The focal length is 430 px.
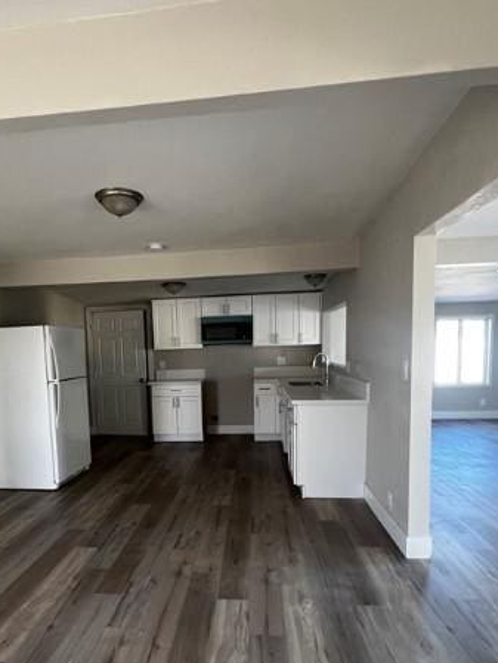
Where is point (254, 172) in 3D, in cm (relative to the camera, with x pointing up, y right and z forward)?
(90, 1, 280)

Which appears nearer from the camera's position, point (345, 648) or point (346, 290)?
point (345, 648)

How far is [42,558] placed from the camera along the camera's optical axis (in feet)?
8.62

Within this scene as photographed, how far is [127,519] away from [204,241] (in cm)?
264

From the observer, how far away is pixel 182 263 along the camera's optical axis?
4620 millimetres

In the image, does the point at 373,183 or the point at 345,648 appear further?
the point at 373,183

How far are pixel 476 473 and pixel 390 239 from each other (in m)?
3.12

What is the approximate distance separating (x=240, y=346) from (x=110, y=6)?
18.7ft

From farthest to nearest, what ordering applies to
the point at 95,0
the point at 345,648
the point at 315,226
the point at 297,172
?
1. the point at 315,226
2. the point at 297,172
3. the point at 345,648
4. the point at 95,0

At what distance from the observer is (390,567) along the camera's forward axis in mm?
2644

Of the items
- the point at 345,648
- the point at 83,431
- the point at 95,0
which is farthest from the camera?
the point at 83,431

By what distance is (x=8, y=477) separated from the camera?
13.8ft

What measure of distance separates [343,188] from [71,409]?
3.48m

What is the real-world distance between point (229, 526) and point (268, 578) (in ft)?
2.72

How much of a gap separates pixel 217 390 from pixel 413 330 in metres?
4.62

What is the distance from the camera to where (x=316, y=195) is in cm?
329

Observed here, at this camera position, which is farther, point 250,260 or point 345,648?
point 250,260

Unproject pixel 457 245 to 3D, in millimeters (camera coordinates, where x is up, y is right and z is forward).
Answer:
(753, 1980, 4707)

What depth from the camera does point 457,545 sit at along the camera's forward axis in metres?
3.03

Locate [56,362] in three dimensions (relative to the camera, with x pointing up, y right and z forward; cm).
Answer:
(-35, -202, 433)

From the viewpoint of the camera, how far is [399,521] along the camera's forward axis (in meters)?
2.97

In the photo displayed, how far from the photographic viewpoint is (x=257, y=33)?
1.61m

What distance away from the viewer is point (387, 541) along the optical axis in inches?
119
